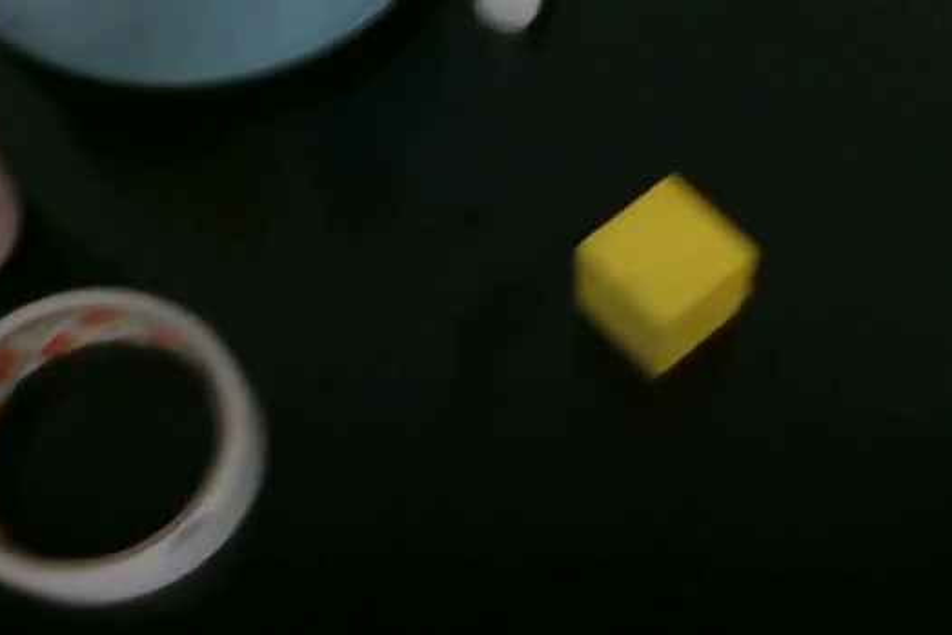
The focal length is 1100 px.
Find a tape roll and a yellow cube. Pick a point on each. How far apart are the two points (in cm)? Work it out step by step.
Tape roll: pixel (57, 326), depth: about 35.4 cm
Yellow cube: pixel (665, 273), depth: about 32.3 cm
Offset in the image plane: about 19.1 cm
Depth offset = 35.4 - 32.3 = 3.1 cm
Total distance = sqrt(offset in the image plane^2 + depth offset^2) = sqrt(19.1^2 + 3.1^2) = 19.3 cm
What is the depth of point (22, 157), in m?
0.391
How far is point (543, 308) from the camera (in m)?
0.360
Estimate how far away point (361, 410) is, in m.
0.349
